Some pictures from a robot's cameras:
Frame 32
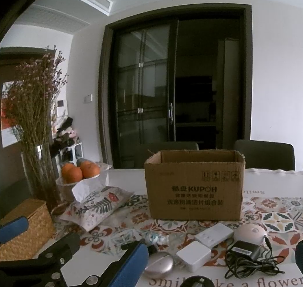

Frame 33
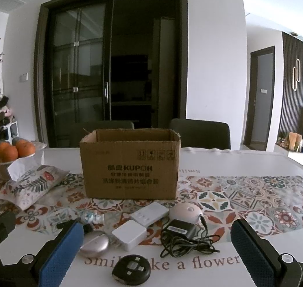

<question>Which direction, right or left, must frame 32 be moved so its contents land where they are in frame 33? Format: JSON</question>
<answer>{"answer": "left"}</answer>
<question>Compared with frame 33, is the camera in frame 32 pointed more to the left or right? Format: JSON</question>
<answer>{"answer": "left"}</answer>
